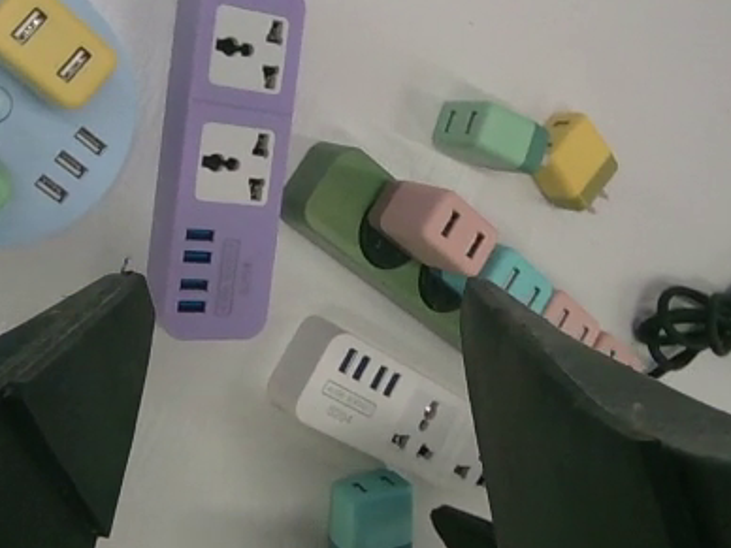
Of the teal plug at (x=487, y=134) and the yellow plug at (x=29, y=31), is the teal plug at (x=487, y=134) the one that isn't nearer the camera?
yes
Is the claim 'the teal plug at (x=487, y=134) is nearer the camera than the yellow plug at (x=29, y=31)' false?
yes
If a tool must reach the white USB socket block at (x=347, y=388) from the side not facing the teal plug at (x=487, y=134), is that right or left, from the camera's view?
left
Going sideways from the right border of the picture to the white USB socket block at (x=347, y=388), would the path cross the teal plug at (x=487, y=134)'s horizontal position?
yes
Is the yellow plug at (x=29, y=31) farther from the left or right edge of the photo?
right
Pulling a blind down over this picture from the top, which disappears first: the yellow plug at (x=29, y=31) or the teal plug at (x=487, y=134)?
the yellow plug
